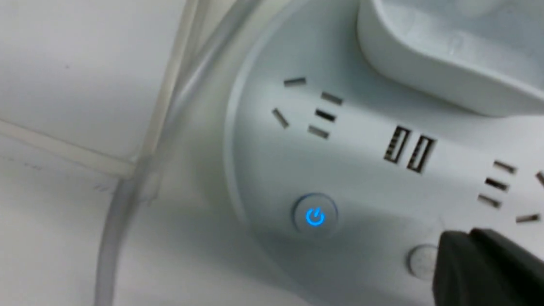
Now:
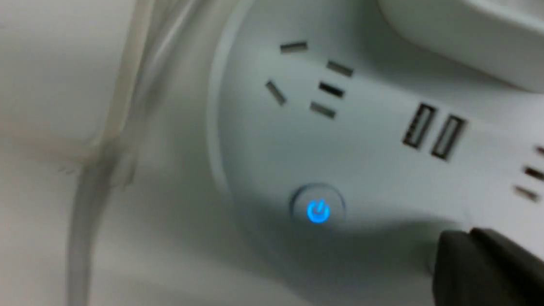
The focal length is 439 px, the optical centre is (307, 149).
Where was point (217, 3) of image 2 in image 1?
[233, 47]
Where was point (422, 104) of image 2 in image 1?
[398, 127]
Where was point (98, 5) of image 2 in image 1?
[141, 49]
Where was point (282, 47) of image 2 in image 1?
[285, 82]
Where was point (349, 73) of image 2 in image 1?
[339, 102]
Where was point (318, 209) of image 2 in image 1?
[315, 216]
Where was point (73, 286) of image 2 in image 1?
[102, 291]
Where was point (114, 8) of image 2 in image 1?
[154, 52]
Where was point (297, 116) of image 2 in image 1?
[298, 137]
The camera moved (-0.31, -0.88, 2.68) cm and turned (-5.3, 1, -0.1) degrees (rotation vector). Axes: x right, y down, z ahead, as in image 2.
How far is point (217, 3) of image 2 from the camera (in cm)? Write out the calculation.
Match in image 1: (233, 47)
Lens distortion: small
Without the rotation = (233, 47) rotated by (5.3, -1, 0.1) degrees = (223, 3)
Parallax in x = 223 - 217 = 6 px, too small to triangulate
Estimated depth ≈ 14.0 cm
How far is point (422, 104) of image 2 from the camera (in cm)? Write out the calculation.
Match in image 1: (398, 127)
Lens distortion: small
Without the rotation = (398, 127) rotated by (5.3, -1, 0.1) degrees = (391, 86)
Parallax in x = 391 - 422 = -31 px
Pixels from centre = 391 - 307 = 84 px
Depth = (focal length × move right - pixels from centre × move ahead) / parallax = (439 × (-0.31) - 84 × 2.68) / (-31) = (-136.09 - 225.12) / (-31) = -361.21 / (-31) = 11.7 cm
